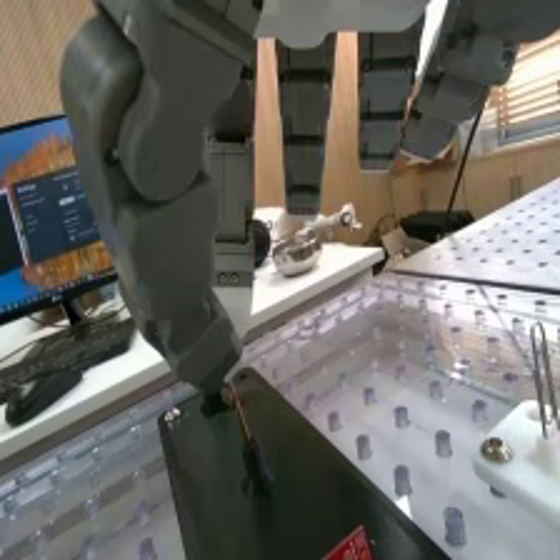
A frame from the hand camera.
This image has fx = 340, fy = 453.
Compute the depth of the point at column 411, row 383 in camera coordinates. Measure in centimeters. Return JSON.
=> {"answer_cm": 19.3}
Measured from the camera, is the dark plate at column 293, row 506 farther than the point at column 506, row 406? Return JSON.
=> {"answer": false}
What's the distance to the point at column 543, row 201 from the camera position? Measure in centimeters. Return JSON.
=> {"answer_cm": 43.0}
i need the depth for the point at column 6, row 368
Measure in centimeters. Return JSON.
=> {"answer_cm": 71.6}
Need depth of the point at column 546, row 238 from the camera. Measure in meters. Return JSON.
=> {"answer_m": 0.318}
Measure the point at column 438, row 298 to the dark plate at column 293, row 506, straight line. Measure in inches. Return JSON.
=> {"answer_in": 7.8}
